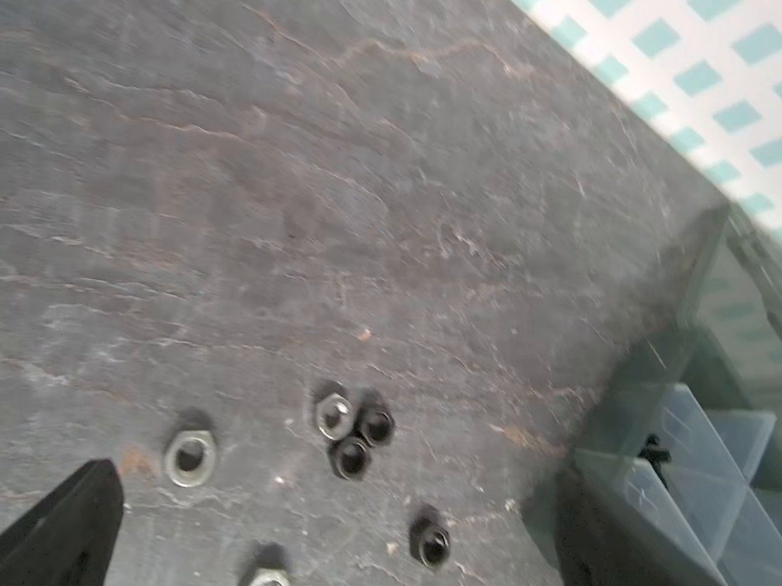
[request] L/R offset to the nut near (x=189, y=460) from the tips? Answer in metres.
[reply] 0.071 metres left
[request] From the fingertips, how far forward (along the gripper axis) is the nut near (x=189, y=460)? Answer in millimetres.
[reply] 90 millimetres
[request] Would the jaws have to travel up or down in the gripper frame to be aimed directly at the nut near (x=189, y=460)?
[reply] down
